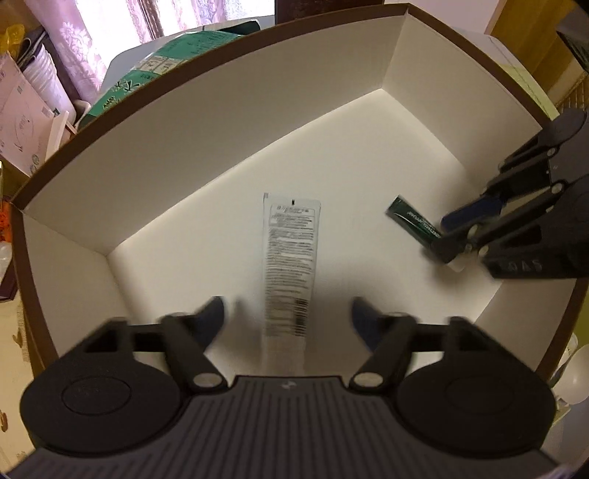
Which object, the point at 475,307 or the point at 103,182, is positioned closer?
the point at 103,182

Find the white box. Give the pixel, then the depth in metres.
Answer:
(206, 122), 0.170 metres

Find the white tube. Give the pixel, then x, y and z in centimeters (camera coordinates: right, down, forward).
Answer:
[291, 258], at (0.2, 1.7, 19.5)

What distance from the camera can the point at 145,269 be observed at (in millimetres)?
205

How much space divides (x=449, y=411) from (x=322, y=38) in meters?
0.219

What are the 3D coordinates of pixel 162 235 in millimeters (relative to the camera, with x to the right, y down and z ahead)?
(-106, 1, 214)

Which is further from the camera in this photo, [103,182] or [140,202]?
[140,202]

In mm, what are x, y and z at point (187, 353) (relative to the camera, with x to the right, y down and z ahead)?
(-30, 36, 72)

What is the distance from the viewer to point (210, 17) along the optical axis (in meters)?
0.933

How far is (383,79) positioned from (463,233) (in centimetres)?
20.5

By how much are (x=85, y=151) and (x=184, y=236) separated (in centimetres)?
11.1

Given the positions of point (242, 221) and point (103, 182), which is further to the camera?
point (242, 221)

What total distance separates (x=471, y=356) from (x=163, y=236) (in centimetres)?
22.3

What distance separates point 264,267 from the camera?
0.633 ft

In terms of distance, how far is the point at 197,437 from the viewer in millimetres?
41

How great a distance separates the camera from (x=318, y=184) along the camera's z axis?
0.231 metres

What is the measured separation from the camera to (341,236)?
0.216 metres

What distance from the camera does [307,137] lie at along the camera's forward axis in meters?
0.246

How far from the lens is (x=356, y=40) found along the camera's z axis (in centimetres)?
18.3
